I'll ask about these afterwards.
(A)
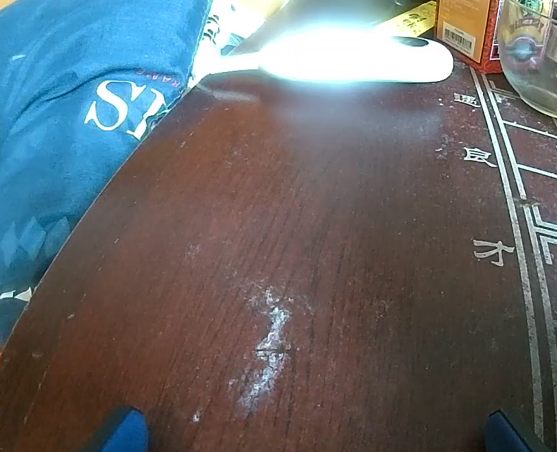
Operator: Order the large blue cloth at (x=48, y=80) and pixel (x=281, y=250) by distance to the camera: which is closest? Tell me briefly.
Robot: Pixel (x=281, y=250), I think.
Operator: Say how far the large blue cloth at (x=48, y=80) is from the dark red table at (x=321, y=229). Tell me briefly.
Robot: Close to 22.9 cm.
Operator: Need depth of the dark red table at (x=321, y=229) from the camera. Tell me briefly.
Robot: Maybe 18.1 cm.
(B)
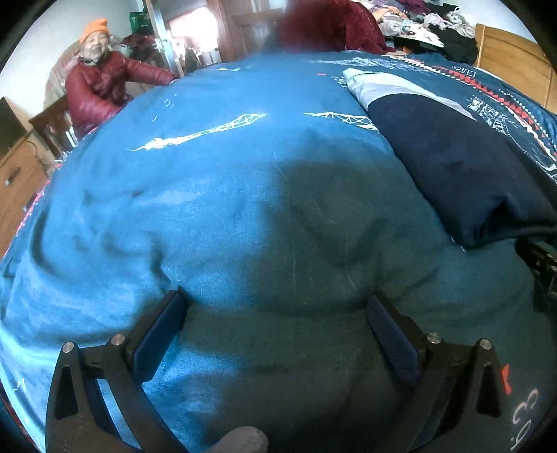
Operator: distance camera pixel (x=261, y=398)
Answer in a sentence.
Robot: Its depth is about 6.7 cm.
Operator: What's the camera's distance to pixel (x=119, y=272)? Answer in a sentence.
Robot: Pixel (x=119, y=272) sits about 10.2 cm away.
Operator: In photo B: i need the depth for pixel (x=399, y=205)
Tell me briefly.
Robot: Somewhere near 12.0 cm.
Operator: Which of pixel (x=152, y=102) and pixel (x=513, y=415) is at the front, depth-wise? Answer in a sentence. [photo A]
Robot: Pixel (x=513, y=415) is nearer the lens.
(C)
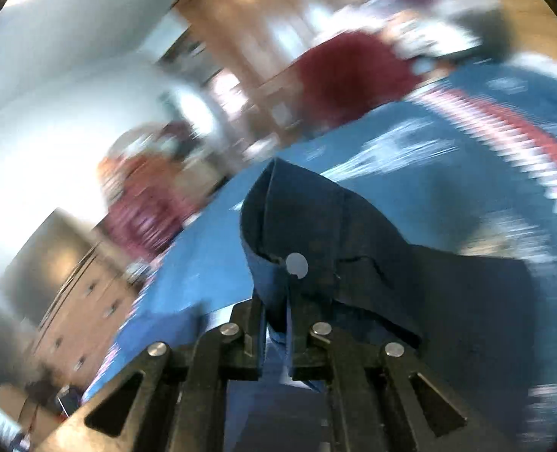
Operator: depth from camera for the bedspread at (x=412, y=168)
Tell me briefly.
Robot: Approximately 47.4 cm.
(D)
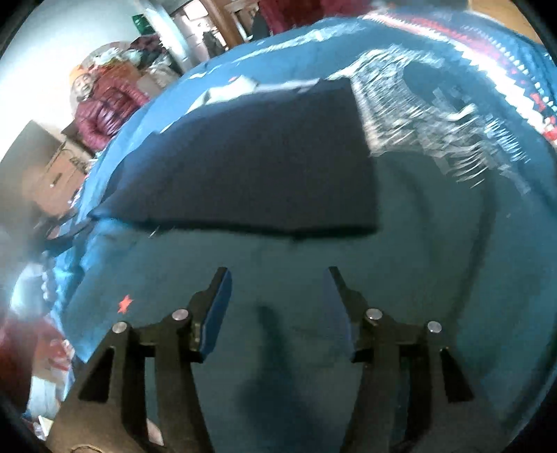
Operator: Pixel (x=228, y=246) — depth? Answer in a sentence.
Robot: It's roughly 19.9 cm from the lens.
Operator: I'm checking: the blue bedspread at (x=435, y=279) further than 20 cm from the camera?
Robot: No
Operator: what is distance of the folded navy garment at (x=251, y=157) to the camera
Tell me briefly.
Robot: Somewhere near 22.7 cm.
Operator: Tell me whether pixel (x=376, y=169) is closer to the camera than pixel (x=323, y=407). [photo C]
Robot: No
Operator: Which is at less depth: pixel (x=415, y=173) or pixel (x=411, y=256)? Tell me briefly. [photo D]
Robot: Pixel (x=411, y=256), I think.
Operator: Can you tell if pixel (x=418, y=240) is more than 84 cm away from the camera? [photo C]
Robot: No
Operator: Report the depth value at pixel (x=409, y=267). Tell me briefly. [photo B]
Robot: Estimated at 9.7 cm.
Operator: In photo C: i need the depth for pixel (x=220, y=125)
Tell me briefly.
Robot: 245.1 cm, roughly.
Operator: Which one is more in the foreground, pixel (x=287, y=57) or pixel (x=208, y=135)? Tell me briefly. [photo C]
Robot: Going with pixel (x=287, y=57).
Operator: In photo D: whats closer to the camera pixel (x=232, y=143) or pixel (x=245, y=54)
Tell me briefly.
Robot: Going with pixel (x=232, y=143).
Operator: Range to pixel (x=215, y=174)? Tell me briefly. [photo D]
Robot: Close to 23.4 cm.
